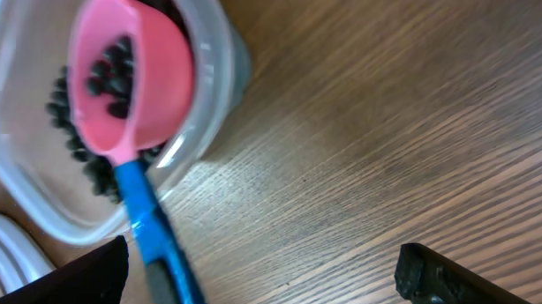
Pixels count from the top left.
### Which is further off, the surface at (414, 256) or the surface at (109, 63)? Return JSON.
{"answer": "surface at (109, 63)"}

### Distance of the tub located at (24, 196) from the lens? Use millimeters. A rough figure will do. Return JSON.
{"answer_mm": 161}

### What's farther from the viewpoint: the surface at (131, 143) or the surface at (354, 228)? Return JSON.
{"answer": "surface at (354, 228)"}

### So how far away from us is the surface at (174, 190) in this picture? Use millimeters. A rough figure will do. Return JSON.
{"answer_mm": 218}

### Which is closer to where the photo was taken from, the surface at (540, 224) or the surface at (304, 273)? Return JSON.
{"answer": "surface at (540, 224)"}

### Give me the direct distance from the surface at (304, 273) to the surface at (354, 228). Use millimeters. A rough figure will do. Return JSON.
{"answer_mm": 51}

